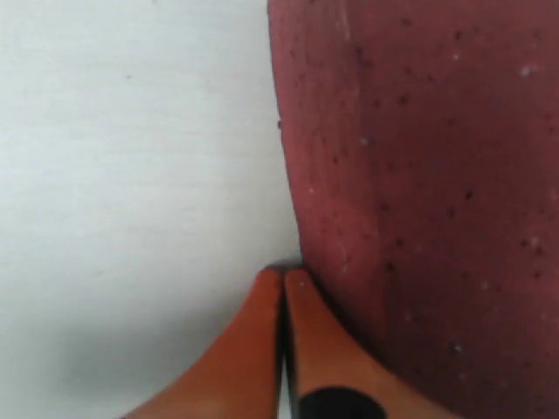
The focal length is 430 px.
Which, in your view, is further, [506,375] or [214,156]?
[214,156]

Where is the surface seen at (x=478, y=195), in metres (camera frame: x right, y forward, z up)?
(0.037, 0.080, -0.001)

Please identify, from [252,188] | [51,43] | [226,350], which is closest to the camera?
[226,350]

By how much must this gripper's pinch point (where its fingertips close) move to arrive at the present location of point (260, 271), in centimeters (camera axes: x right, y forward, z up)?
(-0.7, 0.7, 0.8)

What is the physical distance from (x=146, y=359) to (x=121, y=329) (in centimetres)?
1.2

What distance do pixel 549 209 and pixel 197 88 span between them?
0.274 ft

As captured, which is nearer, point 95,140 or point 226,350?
point 226,350

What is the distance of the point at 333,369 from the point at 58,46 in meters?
0.092

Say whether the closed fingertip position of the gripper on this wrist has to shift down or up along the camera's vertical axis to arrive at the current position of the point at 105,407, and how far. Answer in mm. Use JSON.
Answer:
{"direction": "down", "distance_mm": 29}

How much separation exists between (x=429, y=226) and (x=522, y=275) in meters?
0.023

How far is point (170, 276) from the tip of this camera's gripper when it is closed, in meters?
0.032

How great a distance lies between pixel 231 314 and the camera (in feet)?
0.416

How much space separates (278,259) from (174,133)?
0.155 feet

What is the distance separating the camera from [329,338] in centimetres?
8.1

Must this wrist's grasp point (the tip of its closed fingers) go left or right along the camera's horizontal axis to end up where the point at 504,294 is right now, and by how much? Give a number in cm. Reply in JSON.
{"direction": "right", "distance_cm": 4.3}

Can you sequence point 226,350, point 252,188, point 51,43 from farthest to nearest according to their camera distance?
point 252,188 > point 51,43 > point 226,350

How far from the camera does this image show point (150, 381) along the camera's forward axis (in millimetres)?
124

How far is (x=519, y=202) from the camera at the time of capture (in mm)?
81

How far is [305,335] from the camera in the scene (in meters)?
0.082

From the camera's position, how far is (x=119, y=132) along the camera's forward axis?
10.8 centimetres

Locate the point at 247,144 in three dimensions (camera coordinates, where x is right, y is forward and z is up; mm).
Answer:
(-8, 118, 13)

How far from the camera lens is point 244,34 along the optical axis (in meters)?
0.112

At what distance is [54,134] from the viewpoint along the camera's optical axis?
105 mm

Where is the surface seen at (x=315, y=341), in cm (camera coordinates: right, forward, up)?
(0.7, 8.0, -2.8)

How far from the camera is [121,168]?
110 millimetres

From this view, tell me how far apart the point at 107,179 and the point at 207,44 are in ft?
0.140

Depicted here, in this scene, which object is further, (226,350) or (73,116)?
(73,116)
